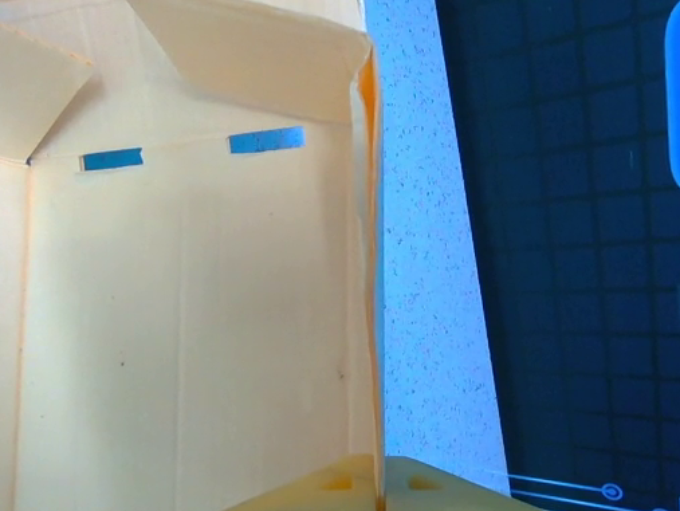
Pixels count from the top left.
Question: depth from camera for the spot at pixel (537, 482)
Answer: 0.481 meters

Question: Is the spot at pixel (433, 341) more than 0.5 meters from where the picture was taken? Write 1 for yes and 0 for no.
Answer: 0

Question: Give me the range from the camera to the spot at pixel (498, 443).
Answer: 0.452 meters

Question: distance from camera to the spot at pixel (487, 58)?
Answer: 0.394 meters

Question: Quick one: depth of the spot at pixel (405, 164)?
Answer: 0.336 meters

